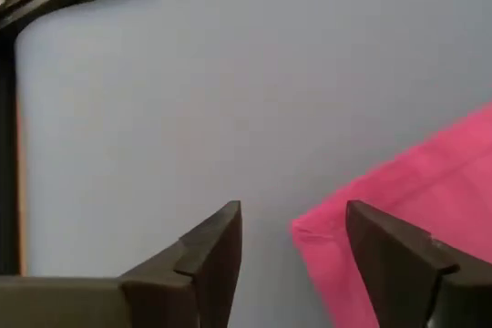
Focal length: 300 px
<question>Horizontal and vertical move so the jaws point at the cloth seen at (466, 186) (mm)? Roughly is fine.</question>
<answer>62 mm to the right; 13 mm up</answer>
